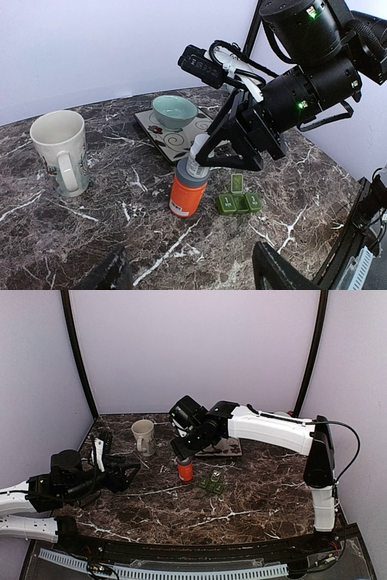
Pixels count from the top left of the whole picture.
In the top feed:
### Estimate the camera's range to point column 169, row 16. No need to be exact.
0.58 m.

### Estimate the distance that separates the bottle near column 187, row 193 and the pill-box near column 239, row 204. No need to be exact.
0.13 m.

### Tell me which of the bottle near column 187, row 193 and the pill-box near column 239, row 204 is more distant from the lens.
The pill-box.

